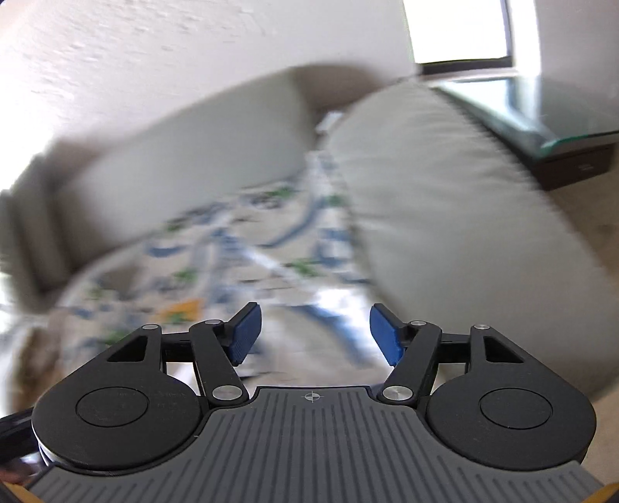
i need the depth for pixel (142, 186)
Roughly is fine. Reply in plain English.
The camera sees pixel (142, 186) at a depth of 64 cm.
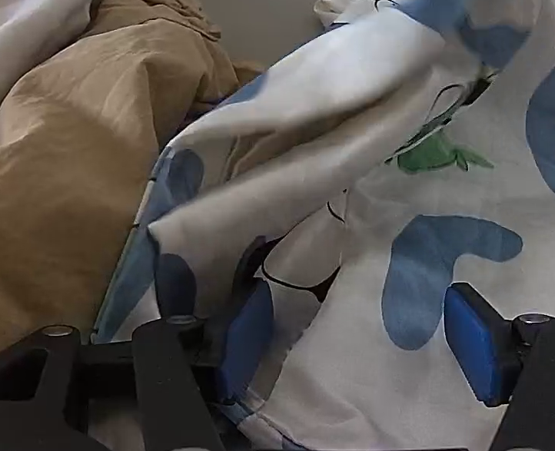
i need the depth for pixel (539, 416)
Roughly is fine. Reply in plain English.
The camera sees pixel (539, 416) at a depth of 7 cm.
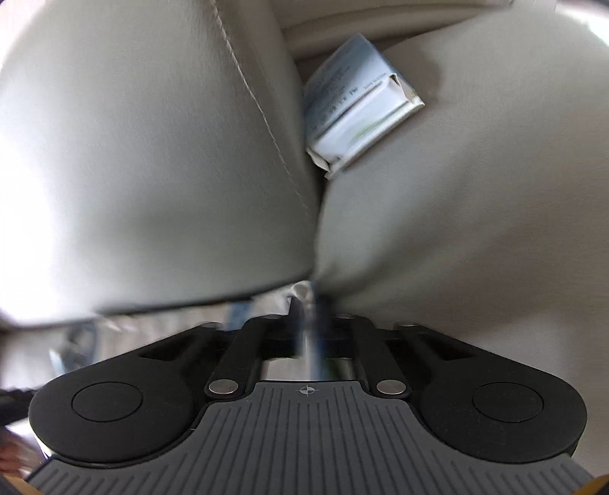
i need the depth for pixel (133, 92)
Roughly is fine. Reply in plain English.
The camera sees pixel (133, 92) at a depth of 10 cm.
